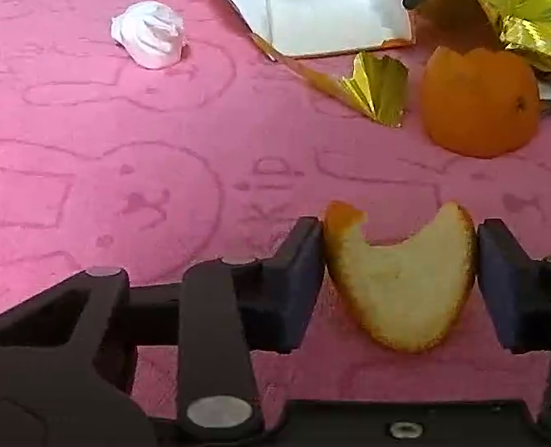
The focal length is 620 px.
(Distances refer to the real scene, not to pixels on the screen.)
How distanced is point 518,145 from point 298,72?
11.1 cm

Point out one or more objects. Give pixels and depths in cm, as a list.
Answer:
- crumpled white tissue (149, 33): 29.1 cm
- open white carton (318, 12): 33.6 cm

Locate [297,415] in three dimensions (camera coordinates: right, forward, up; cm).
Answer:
(0.2, 6.8, -2.2)

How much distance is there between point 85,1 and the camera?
1.244ft

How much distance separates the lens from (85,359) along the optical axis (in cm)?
7.7

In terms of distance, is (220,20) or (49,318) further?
(220,20)

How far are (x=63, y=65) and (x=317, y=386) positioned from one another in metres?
0.222

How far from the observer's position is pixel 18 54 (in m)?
0.313

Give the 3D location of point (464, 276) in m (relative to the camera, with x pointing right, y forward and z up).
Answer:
(0.043, 0.139, -0.013)

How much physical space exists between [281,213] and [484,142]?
0.092 meters

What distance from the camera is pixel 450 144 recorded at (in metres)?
0.248

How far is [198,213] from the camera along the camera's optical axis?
8.50 inches

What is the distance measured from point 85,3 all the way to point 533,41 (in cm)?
28.0

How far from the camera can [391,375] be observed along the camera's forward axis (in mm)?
163

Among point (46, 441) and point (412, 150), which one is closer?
point (46, 441)

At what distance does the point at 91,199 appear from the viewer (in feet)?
0.722

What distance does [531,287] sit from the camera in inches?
3.91

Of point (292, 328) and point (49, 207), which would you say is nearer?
point (292, 328)
